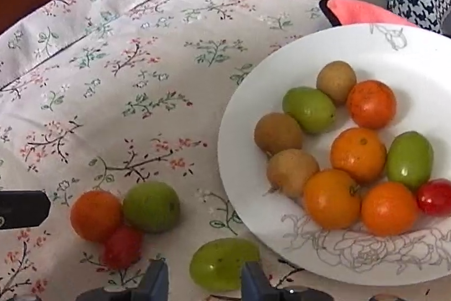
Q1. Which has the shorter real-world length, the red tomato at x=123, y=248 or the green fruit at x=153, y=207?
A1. The red tomato

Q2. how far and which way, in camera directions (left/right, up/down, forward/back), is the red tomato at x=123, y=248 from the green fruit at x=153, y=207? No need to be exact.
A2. Left by 2 cm, down by 2 cm and back by 0 cm

